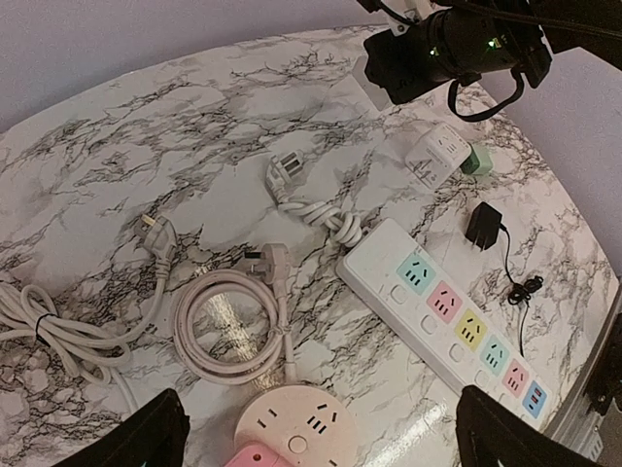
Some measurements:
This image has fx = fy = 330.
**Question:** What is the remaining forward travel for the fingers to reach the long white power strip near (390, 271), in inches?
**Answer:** 7.9 in

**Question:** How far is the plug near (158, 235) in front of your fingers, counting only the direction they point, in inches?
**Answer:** 7.2 in

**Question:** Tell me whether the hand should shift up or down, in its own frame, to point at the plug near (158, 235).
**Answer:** down

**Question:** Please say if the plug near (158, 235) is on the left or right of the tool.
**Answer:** left

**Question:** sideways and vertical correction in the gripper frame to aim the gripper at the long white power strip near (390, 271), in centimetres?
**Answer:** right: 6.7 cm; down: 6.6 cm

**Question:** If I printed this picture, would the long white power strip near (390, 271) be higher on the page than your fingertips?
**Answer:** yes

